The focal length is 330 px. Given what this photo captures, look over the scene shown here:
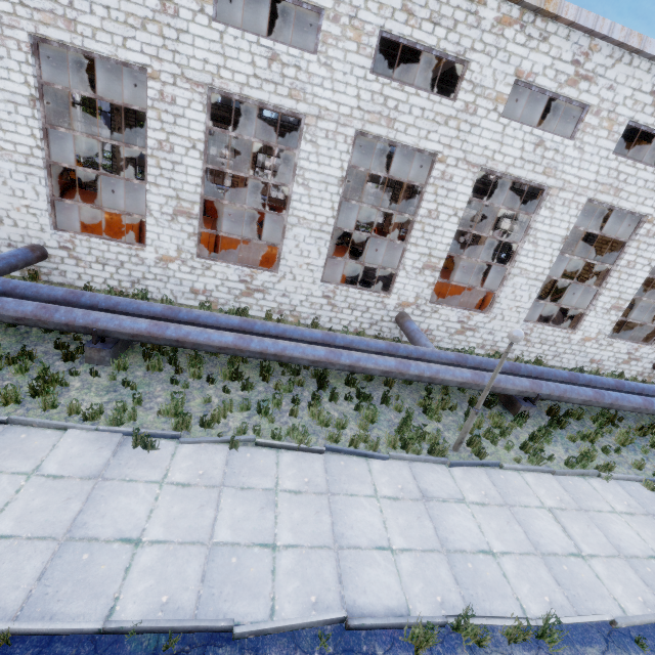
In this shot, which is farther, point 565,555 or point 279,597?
point 565,555

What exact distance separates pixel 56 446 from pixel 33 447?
36 centimetres

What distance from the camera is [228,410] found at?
7.67 meters

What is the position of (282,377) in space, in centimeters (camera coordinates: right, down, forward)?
(-128, 143, 945)

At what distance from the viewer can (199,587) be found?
450 centimetres

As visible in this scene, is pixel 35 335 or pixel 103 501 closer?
pixel 103 501

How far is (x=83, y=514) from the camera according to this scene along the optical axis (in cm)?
498

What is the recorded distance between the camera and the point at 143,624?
12.9 feet

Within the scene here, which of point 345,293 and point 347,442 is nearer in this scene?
point 347,442

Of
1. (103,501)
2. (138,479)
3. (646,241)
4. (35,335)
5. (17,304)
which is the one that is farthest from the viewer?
(646,241)

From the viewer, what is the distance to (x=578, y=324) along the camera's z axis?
1471 centimetres

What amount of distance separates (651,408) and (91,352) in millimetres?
16832

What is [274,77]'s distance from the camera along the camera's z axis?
375 inches

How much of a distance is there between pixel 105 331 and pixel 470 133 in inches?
479

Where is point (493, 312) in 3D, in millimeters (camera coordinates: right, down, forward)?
(7002, -625, 13789)

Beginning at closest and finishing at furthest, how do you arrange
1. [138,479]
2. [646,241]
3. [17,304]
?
[138,479]
[17,304]
[646,241]

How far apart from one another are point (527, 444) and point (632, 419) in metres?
7.00

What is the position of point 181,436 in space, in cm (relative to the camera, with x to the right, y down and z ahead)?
(-299, 224, 672)

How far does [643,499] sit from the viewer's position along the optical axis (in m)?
8.30

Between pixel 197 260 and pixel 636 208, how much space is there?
16494 mm

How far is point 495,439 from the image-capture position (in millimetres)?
8867

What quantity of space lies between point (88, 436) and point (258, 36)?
10920 mm

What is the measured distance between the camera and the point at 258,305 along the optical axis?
1252cm
